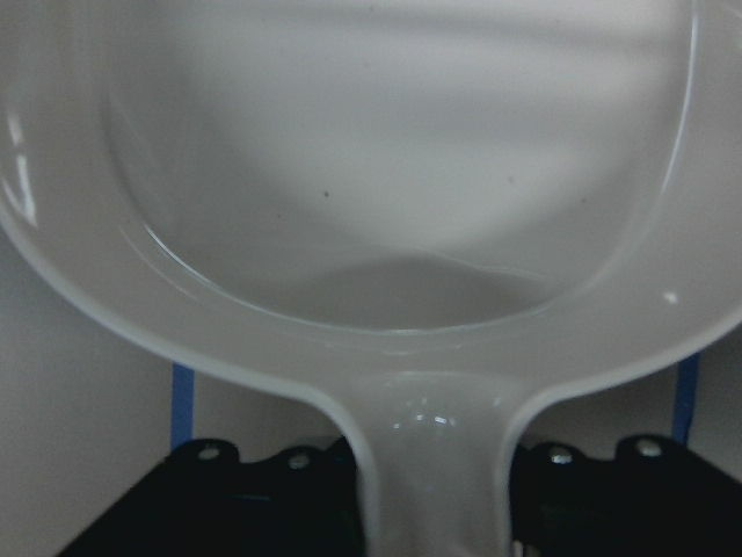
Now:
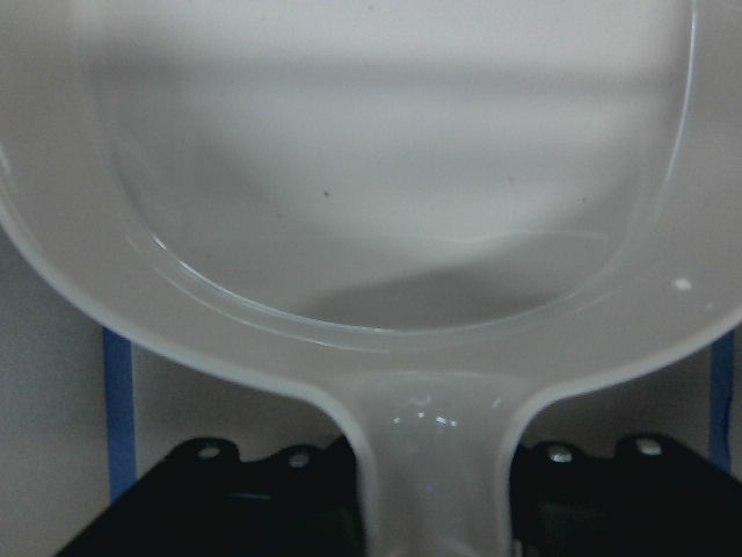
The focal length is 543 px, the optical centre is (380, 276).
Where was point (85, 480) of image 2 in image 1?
[131, 400]
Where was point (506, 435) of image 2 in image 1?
moved
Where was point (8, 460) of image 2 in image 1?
[74, 376]
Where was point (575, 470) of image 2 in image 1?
on the gripper
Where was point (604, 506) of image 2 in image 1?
on the gripper
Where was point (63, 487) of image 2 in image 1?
[114, 403]
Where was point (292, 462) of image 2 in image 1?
on the gripper
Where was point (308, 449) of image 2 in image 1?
on the gripper
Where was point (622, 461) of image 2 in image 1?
on the gripper
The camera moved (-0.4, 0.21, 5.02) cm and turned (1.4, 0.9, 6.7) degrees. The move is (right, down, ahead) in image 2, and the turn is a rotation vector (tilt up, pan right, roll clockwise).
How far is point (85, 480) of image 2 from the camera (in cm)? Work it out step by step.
In image 1: (131, 400)
Lens distortion: small
With the camera's turn undone = (131, 400) rotated by (-1.4, -0.9, -6.7) degrees = (136, 444)
Shift in x = 136 - 85 = 51 px
Pixels from centre = 136 - 380 = -244 px
Depth = (focal length × move right - pixels from centre × move ahead) / shift = (543 × (-0.4) - (-244) × 5.02) / 51 = (-217.2 - (-1224.88)) / 51 = 1007.68 / 51 = 19.8 cm
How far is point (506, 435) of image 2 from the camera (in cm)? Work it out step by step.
In image 1: it moved, so can't triangulate
Depth by eye ≈ 11.7 cm
